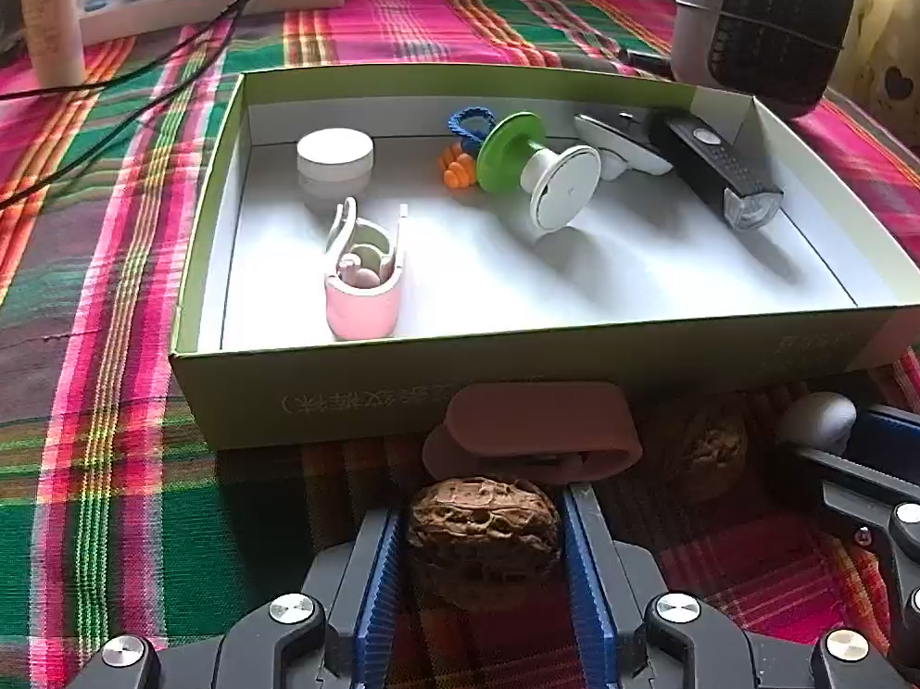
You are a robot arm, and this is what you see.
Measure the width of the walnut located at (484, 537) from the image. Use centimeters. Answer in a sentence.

The real-world width of the walnut located at (484, 537) is close to 2.8 centimeters.

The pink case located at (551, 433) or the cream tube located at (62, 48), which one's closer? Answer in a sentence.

Of the cream tube located at (62, 48) and the pink case located at (551, 433), the shallower in depth is the pink case.

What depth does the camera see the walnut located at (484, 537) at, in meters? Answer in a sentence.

From the viewpoint of this photo, the walnut located at (484, 537) is 0.099 meters away.

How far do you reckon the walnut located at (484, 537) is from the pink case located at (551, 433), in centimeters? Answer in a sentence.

The Euclidean distance from the walnut located at (484, 537) to the pink case located at (551, 433) measures 3.1 centimeters.

